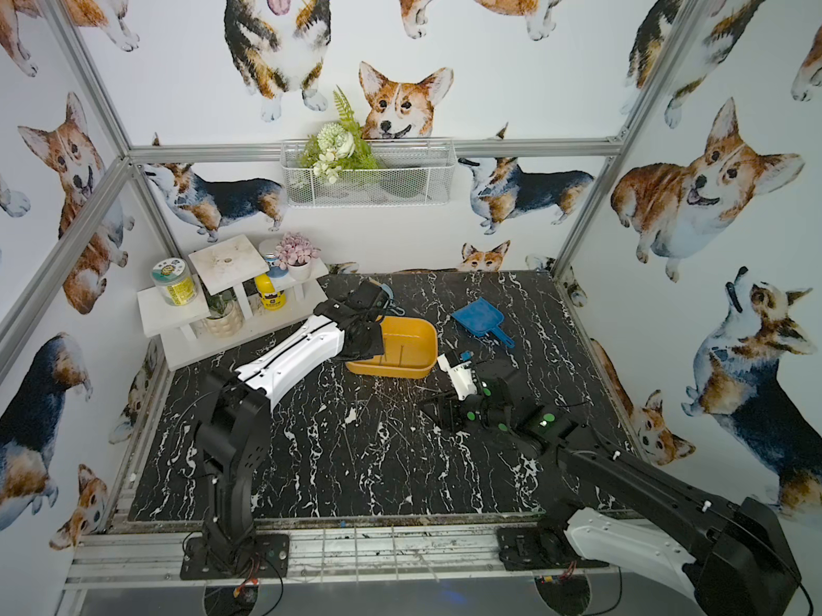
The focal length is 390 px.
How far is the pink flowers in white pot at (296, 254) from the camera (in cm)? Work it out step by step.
Physical size ≈ 9.4 cm
Endpoints: (285, 270), (307, 239)
Apparent size = √((307 - 285)² + (270 - 239)²) = 38 px
Distance from the camera = focal length × physical size / apparent size = 390 × 9.4 / 38 = 96.5 cm
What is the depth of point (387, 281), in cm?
123.0
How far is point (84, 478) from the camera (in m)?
0.786
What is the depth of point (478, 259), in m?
1.255
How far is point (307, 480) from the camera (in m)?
0.850
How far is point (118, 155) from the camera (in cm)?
91.6
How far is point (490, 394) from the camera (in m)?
0.633
